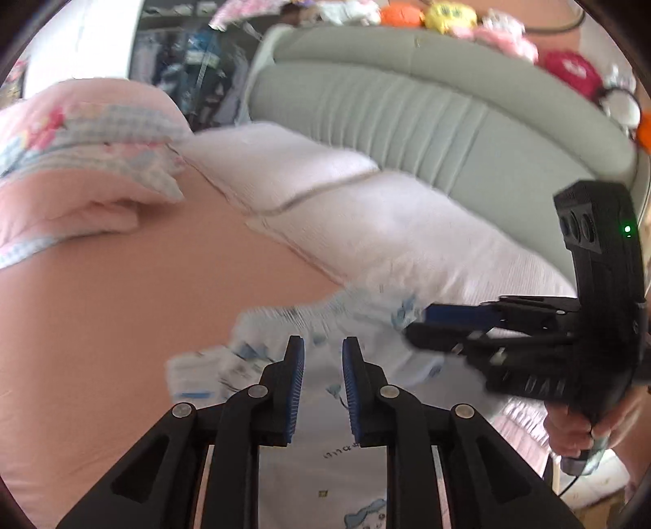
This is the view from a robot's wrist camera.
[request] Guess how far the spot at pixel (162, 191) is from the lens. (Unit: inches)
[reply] 17.6 in
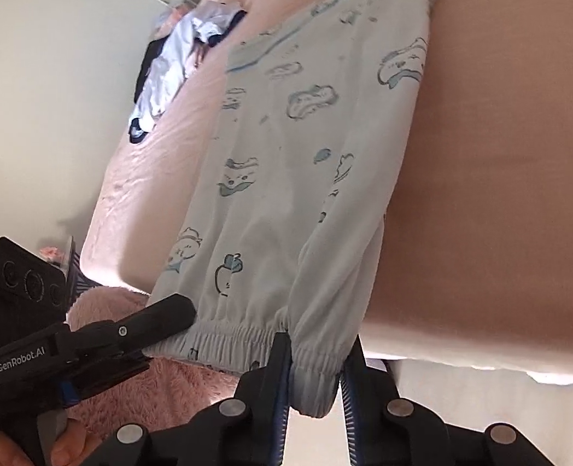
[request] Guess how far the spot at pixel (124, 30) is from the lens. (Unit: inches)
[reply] 78.6 in
